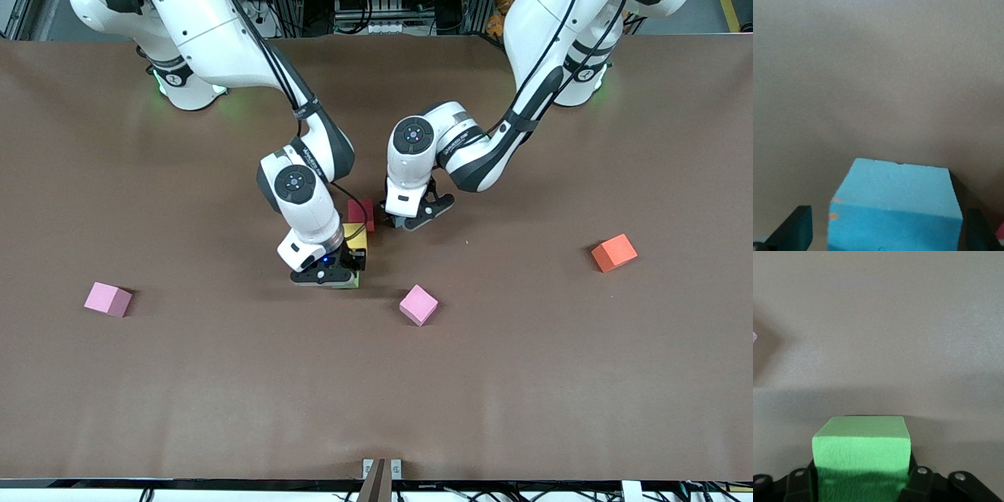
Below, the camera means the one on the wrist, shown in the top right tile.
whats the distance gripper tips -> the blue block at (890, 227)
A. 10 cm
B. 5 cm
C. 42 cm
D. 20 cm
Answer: B.
